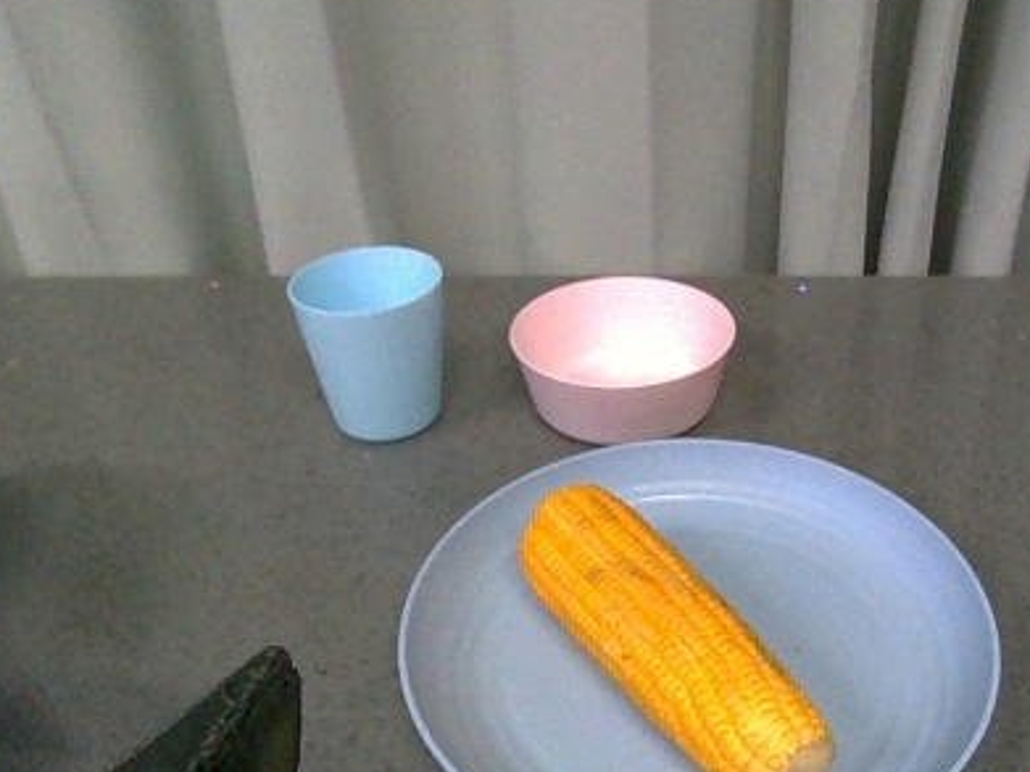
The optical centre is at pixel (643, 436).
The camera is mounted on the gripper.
[request] Assuming the axes x forward, y left, z up, what is the location of the cup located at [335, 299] in cm relative to the camera?
[reply] [54.8, 16.1, 7.2]
[request] Tell me the x, y and z of the corn as seen from the camera, in cm, with x forward, y left, z up.
[reply] [38.0, 0.4, -6.0]
